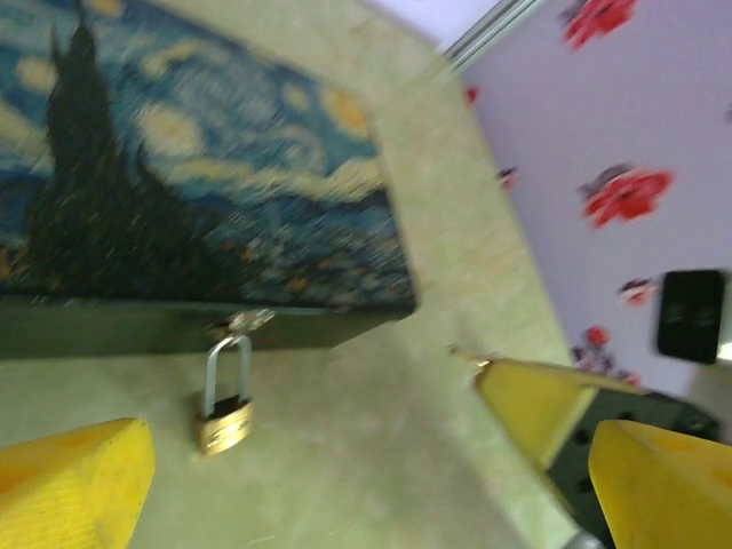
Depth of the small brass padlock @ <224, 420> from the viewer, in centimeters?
24.0 centimeters.

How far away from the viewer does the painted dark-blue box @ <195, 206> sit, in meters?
0.209 meters.

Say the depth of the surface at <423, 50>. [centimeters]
71.0 centimeters.

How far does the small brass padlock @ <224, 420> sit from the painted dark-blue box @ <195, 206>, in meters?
0.115 meters.

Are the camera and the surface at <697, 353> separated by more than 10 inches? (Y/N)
N.

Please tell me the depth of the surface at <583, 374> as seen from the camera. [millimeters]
199 millimeters.

